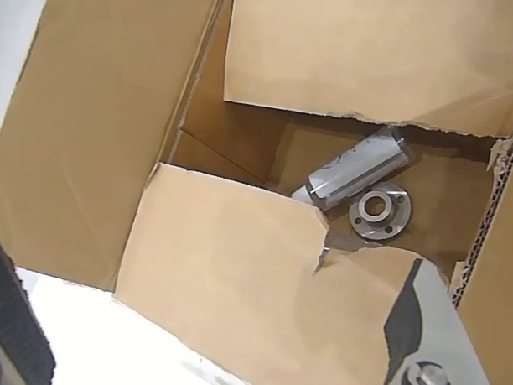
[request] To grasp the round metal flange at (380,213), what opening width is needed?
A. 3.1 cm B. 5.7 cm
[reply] B.
